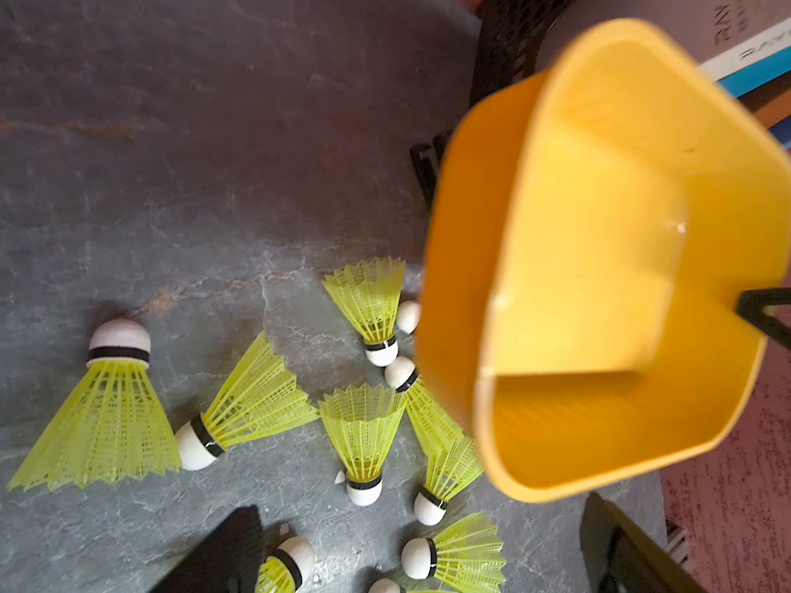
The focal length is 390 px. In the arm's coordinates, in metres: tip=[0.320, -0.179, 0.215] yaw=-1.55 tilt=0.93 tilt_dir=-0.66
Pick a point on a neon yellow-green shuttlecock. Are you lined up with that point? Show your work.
Neon yellow-green shuttlecock: pixel (460, 556)
Going straight down, the gripper lands at: (231, 445)
Gap right in the picture ≈ 0.182 m
Gap up in the picture ≈ -0.096 m
Picture right, in the arm's axes = (cos(yaw), sin(yaw)) = (cos(-1.55), sin(-1.55)) = (0.021, -1.000)
Picture up, in the arm's axes = (-sin(yaw), cos(yaw)) = (1.000, 0.021)
Move = gap right × picture right + gap up × picture up = 0.182 × (0.021, -1.000) + (-0.096) × (1.000, 0.021) = (-0.092, -0.184) m
Goal = tip + move = (0.320, -0.179) + (-0.092, -0.184) = (0.228, -0.363) m
Distance to move = √((-0.092)² + (-0.184)²) = 0.206 m
Lined up (within 0.02 m)? 0.206 ≥ 0.02, so no
